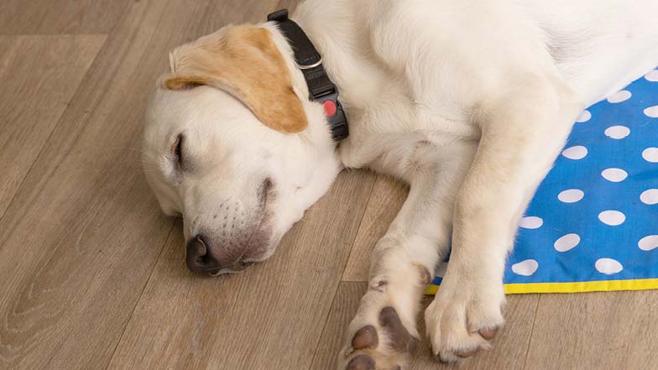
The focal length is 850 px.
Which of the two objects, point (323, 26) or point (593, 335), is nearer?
point (593, 335)

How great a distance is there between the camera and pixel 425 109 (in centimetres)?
230

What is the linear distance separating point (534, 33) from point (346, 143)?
61 cm

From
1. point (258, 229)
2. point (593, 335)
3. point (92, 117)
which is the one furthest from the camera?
point (92, 117)

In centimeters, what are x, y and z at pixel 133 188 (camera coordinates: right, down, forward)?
(-64, 1, 277)

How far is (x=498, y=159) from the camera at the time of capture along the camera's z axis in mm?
2133

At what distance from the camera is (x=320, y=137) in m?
2.41

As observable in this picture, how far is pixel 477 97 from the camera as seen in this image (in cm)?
223

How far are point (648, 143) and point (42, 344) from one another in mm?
1735

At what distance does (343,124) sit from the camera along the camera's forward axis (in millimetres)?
2432

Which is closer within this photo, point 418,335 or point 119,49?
point 418,335

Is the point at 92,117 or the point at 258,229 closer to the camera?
the point at 258,229

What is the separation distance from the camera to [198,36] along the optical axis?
10.8 feet

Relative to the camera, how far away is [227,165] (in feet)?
7.42

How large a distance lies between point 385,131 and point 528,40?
46cm

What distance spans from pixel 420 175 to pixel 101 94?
4.57ft

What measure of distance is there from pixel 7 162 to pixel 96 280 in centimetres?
77

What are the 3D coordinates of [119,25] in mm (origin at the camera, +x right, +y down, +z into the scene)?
(-859, -654, 3482)

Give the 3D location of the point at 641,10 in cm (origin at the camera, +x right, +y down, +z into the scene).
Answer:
(91, -51, 248)

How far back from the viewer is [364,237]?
92.9 inches

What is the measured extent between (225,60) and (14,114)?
124 cm

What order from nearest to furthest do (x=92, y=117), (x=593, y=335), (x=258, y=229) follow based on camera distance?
(x=593, y=335), (x=258, y=229), (x=92, y=117)

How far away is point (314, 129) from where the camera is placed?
2395mm
